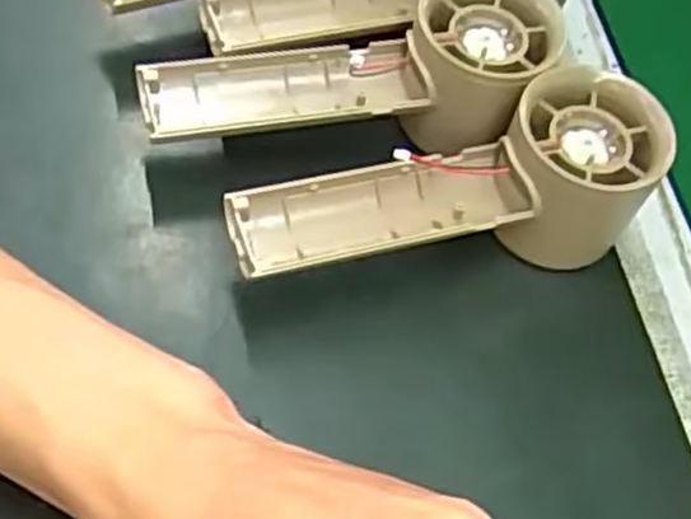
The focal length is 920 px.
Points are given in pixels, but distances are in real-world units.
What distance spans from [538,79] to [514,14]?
0.037 m

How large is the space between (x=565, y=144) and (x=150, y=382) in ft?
0.581

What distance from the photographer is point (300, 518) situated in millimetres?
198

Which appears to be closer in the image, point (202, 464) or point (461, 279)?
point (202, 464)

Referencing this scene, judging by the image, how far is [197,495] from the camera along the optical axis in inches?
8.29

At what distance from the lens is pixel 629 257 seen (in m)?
0.361

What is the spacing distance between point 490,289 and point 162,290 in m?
0.122

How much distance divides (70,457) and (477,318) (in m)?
0.166

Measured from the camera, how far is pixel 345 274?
351mm

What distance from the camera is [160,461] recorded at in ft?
0.723

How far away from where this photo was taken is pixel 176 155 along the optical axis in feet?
1.232

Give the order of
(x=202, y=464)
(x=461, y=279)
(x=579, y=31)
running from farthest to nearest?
(x=579, y=31) > (x=461, y=279) > (x=202, y=464)

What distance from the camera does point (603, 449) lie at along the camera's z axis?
31.1 cm

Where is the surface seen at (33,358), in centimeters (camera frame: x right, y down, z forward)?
(-8.1, 2.6, 23.9)

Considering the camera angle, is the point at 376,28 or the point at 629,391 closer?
the point at 629,391

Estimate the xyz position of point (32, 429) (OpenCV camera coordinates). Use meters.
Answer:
(-0.077, 0.042, 0.224)

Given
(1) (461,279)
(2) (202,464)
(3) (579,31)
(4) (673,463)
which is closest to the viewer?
(2) (202,464)

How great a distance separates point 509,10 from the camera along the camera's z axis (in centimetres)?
35.5

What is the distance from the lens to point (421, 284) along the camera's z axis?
0.347 m

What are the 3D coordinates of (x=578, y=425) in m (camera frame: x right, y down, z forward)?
(0.081, 0.058, 0.314)

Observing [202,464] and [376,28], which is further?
[376,28]

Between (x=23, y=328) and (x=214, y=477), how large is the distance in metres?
0.071

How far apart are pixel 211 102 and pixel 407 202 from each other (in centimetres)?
8.6
